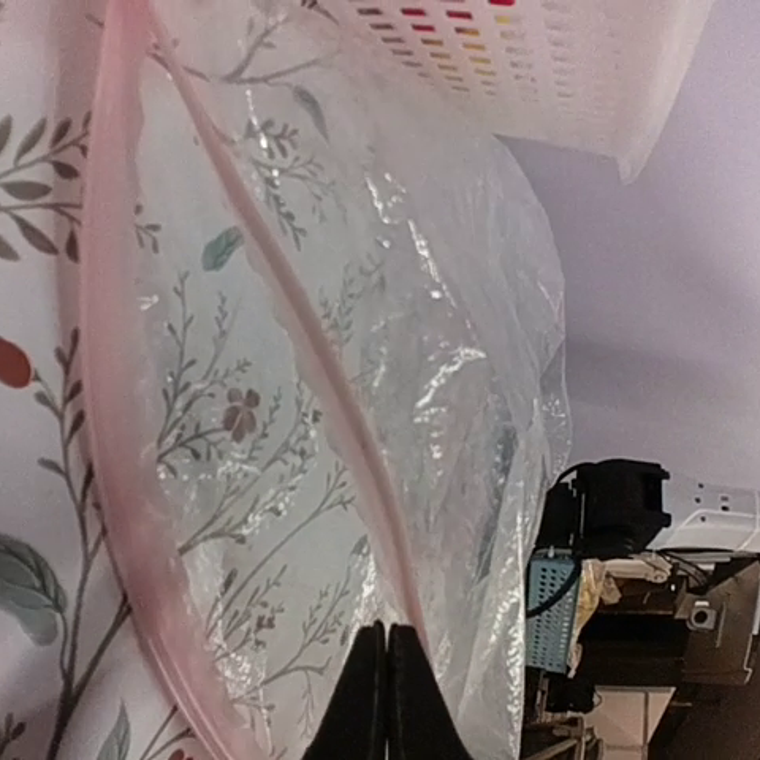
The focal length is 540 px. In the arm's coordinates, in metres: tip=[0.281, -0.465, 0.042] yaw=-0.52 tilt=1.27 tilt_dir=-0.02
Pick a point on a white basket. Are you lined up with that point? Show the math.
White basket: at (581, 75)
Going straight down, the gripper lands at: (207, 608)
Gap right in the image: about 0.068 m
Gap up in the image: about 0.149 m
Image right, in the arm's axes = (cos(yaw), sin(yaw)) = (cos(-0.52), sin(-0.52)) = (0.868, -0.497)
Image up, in the arm's axes = (-sin(yaw), cos(yaw)) = (0.497, 0.868)
Move = gap right * image right + gap up * image up = 0.068 * (0.868, -0.497) + 0.149 * (0.497, 0.868) = (0.133, 0.096) m
Goal = tip + move = (0.281, -0.465) + (0.133, 0.096) = (0.414, -0.369) m
Distance to move = sqrt(0.133^2 + 0.096^2) = 0.164 m
Lined up (within 0.02 m)? 0.164 >= 0.02, so no
